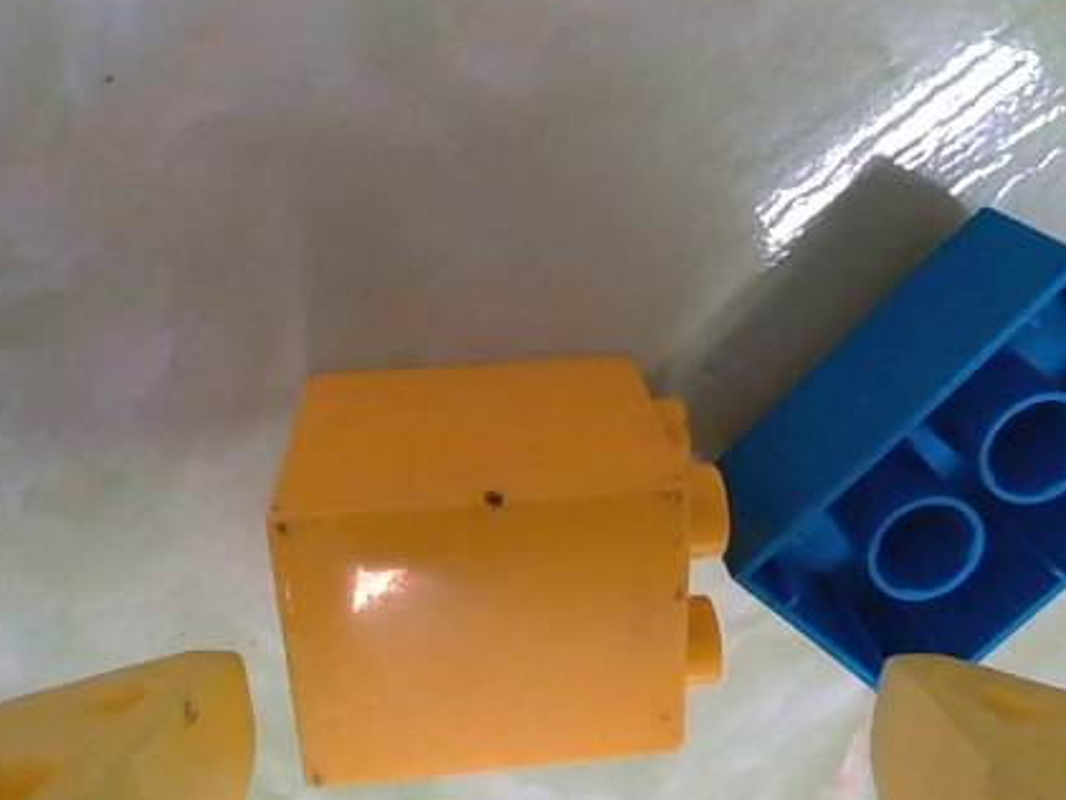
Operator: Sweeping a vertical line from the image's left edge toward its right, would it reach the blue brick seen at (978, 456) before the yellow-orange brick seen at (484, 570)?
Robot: no
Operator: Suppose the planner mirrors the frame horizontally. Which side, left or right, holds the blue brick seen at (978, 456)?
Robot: left
